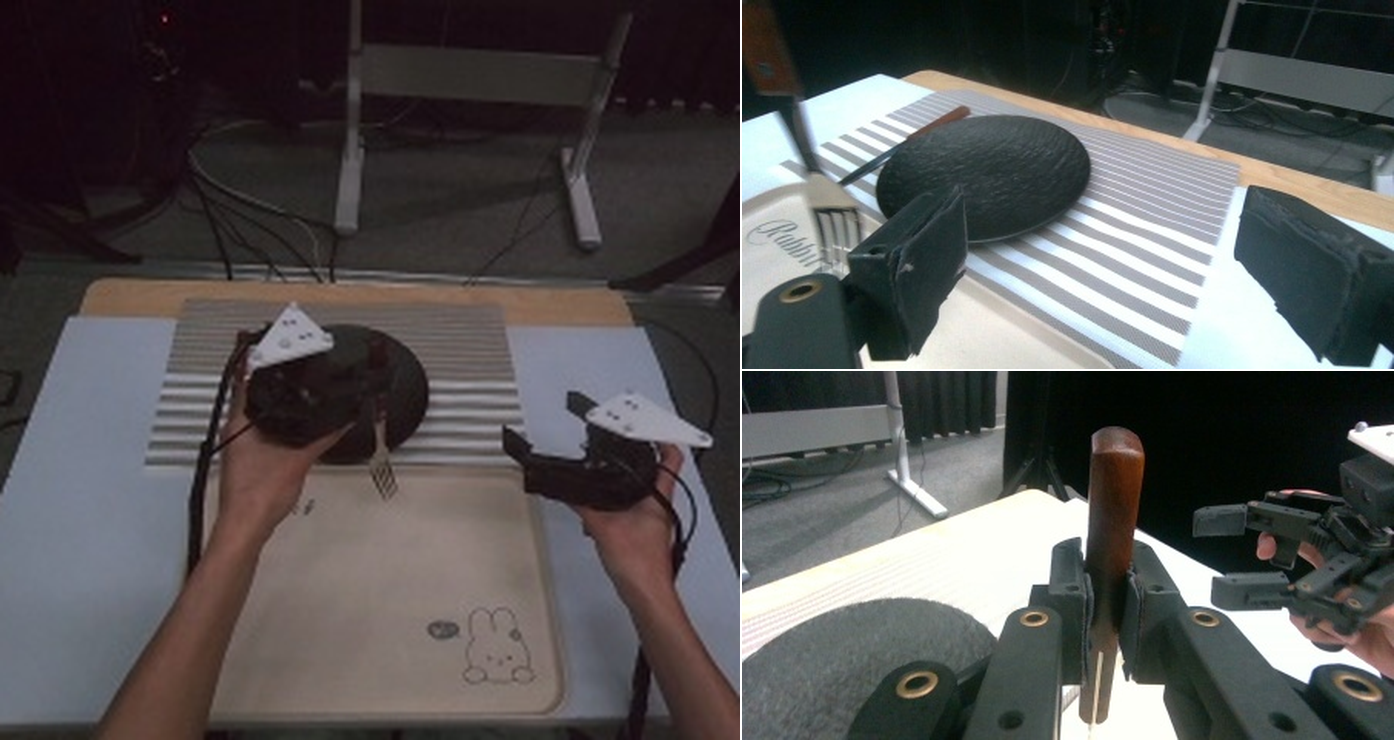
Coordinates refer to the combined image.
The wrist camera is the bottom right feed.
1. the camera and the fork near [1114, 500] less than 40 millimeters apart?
Nope
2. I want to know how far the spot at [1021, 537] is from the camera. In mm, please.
473
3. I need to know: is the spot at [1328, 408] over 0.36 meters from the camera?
Yep
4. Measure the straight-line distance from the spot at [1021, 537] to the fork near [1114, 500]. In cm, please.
40.4
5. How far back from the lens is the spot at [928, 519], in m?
1.523
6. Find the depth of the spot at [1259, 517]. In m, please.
0.256
